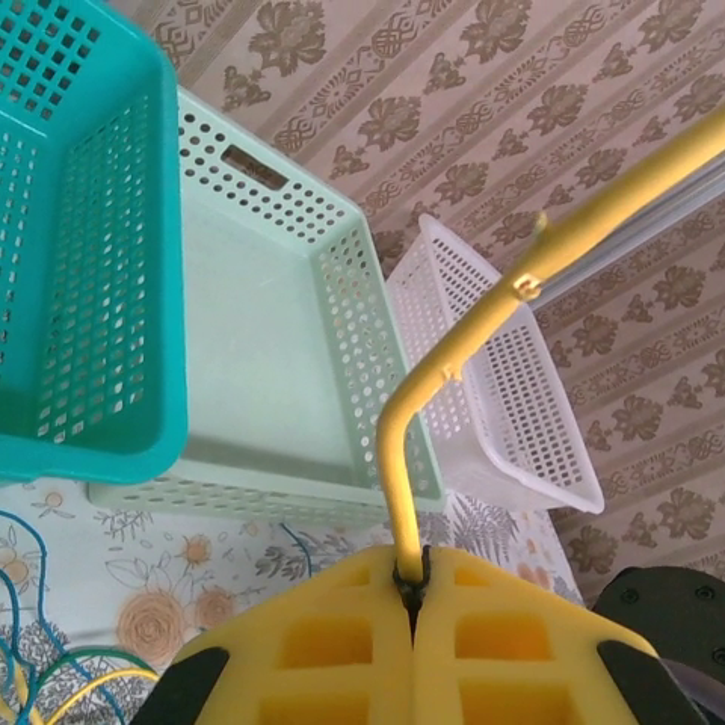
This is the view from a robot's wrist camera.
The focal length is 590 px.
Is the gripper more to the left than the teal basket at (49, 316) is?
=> Nope.
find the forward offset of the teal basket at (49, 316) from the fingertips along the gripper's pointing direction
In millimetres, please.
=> Approx. 261 millimetres.
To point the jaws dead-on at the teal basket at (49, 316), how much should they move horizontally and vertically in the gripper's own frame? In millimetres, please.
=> Left: 216 millimetres; down: 57 millimetres.
